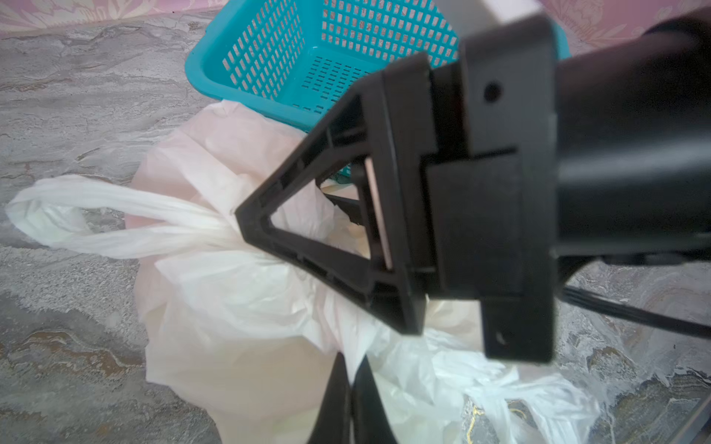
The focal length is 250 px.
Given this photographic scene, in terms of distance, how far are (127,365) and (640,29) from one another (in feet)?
2.955

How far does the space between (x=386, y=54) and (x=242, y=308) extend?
15.41 inches

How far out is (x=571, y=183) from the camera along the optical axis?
61mm

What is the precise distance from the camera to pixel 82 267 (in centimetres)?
22.9

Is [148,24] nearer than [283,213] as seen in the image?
No

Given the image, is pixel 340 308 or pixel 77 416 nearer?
pixel 340 308

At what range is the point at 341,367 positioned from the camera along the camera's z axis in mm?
78

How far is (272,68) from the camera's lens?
298mm

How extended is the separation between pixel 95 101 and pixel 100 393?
30.2 cm

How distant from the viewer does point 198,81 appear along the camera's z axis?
19.8 cm

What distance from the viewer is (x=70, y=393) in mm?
194

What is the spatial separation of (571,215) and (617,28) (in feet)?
2.408

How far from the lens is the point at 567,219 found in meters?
0.064

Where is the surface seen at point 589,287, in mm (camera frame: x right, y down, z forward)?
(274, 75, 289)

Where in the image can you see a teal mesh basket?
(200, 77)

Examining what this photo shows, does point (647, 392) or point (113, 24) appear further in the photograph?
point (113, 24)

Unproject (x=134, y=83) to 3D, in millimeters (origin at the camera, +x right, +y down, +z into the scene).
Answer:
(-279, -161, 318)

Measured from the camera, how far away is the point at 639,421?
0.785 feet
